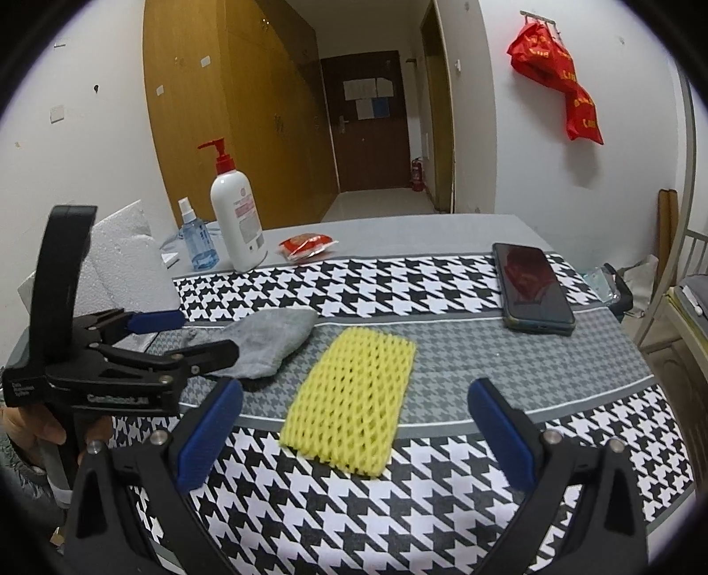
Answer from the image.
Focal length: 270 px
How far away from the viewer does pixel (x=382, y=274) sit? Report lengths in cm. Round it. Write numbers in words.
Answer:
Thirty-two centimetres
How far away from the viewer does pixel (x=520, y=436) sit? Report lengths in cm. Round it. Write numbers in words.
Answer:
Seven centimetres
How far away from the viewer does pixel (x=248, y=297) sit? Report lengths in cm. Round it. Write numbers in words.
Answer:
Thirty-two centimetres
